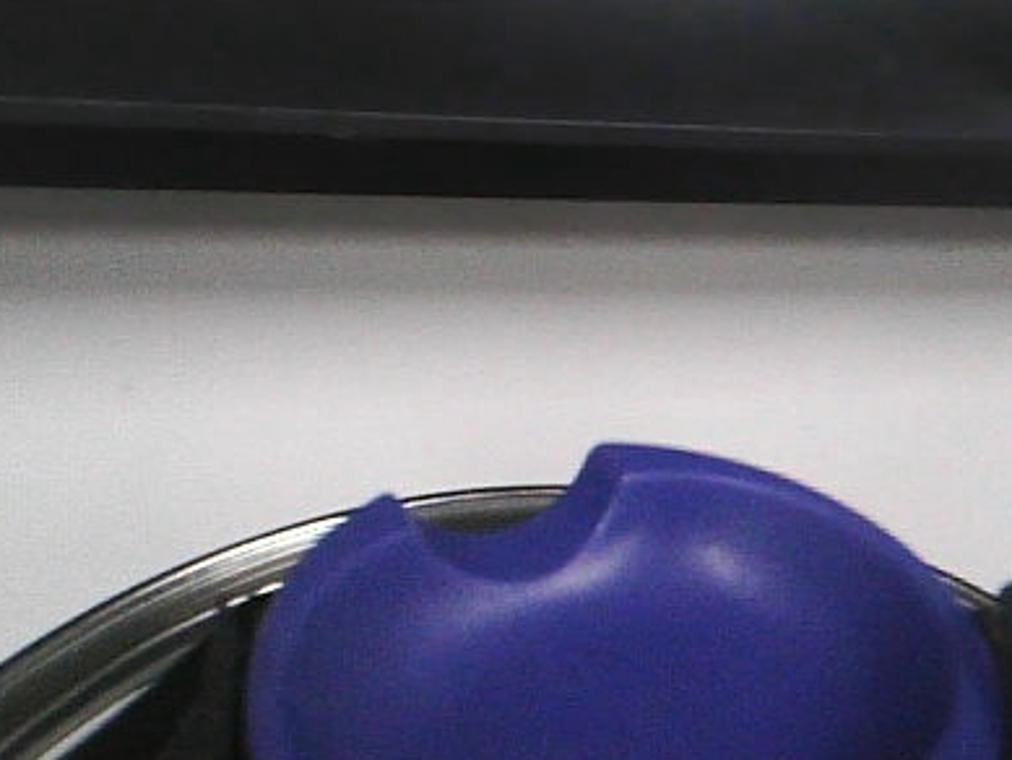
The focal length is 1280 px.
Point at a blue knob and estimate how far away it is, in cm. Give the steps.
Pixel: (649, 740)
Opposite edges: (251, 694), (1001, 746)
Size in the image = √((1001 − 251)² + (746 − 694)²) = 752 px
True size ≈ 6.0 cm
Distance = focal length × true size ÷ size in the image = 1280 × 6.0 ÷ 752 = 10.2 cm
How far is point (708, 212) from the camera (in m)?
0.44
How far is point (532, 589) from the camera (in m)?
0.12
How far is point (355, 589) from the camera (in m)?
0.12
